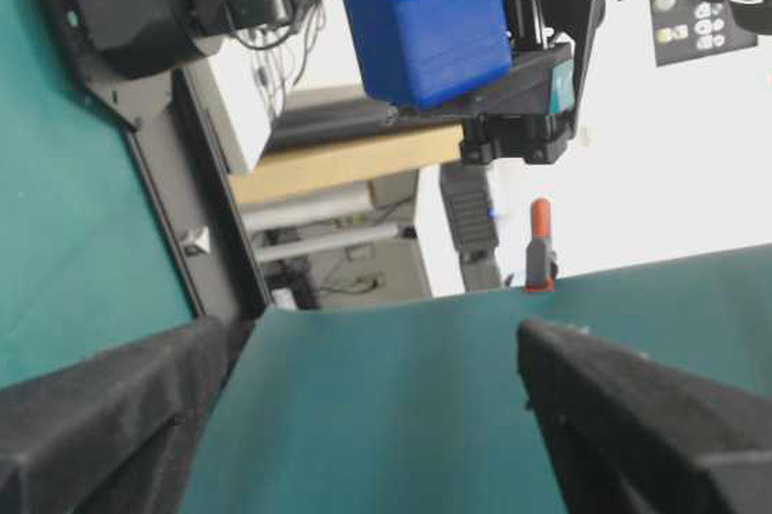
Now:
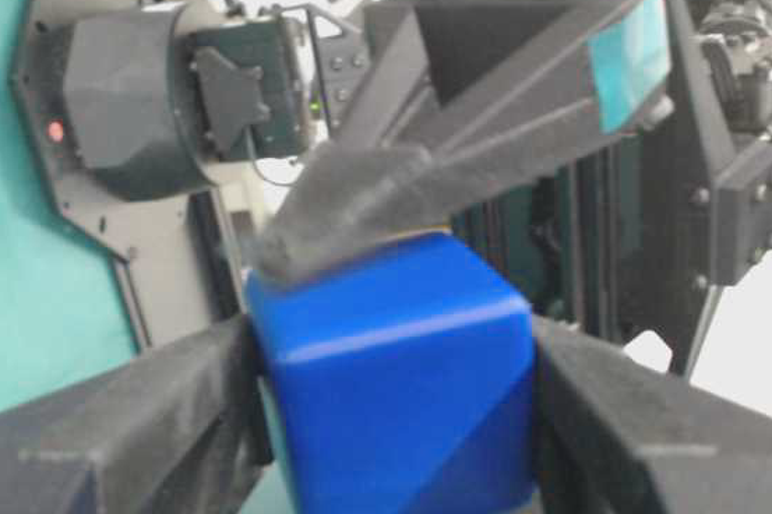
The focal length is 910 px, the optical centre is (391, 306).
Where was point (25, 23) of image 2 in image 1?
out of view
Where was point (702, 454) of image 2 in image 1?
on the gripper
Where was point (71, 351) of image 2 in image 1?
[104, 204]
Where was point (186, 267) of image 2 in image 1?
[176, 141]
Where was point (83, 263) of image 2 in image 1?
[101, 132]
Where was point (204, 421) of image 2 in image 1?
on the gripper
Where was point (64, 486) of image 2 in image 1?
on the gripper
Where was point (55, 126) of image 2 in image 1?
[71, 13]
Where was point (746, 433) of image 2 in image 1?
on the gripper
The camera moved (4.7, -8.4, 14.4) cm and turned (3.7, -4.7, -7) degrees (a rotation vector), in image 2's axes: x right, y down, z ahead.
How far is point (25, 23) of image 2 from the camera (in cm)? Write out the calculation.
Same point in image 1: out of view, so can't triangulate
Depth: about 51.5 cm
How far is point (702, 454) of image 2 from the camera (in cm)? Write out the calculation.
Same point in image 1: it moves with the camera, so can't triangulate
Depth: about 9.0 cm
